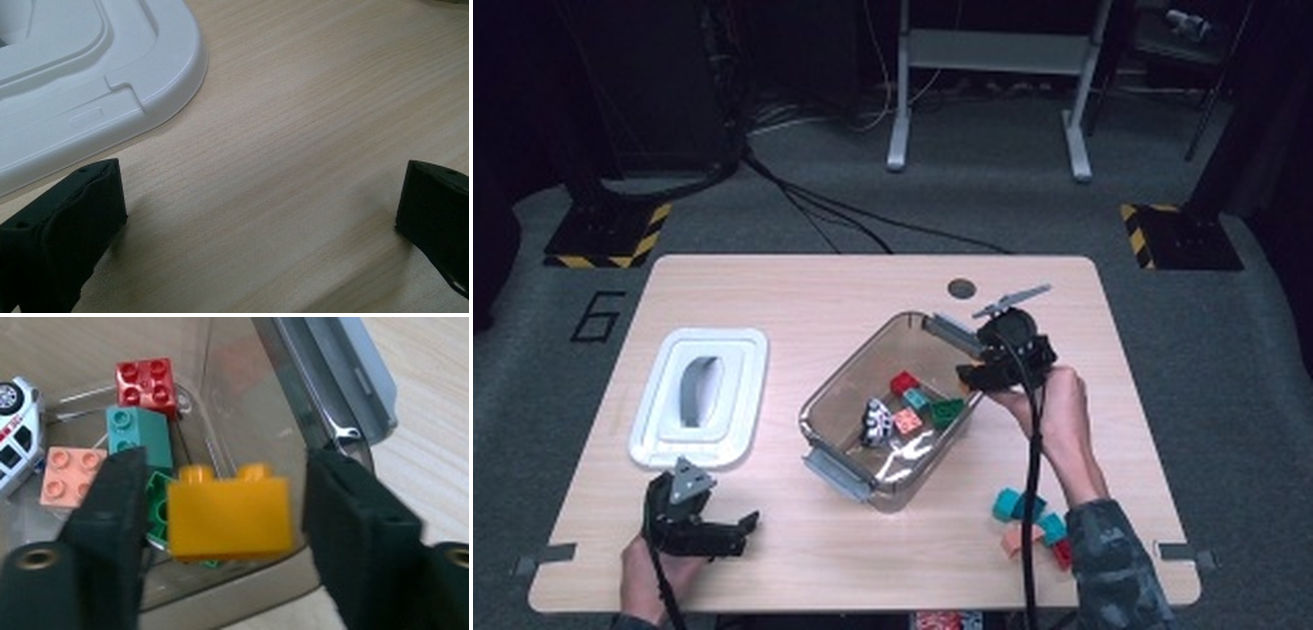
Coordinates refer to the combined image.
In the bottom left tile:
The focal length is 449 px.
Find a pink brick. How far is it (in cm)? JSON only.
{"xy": [70, 476], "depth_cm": 23.1}
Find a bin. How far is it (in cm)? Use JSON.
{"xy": [299, 330], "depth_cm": 14.0}
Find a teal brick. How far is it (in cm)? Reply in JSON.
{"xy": [138, 433], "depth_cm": 22.9}
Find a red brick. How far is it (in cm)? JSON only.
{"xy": [147, 386], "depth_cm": 25.1}
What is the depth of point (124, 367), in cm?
25.2
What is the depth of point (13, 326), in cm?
26.7
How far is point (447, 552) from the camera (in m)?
0.07
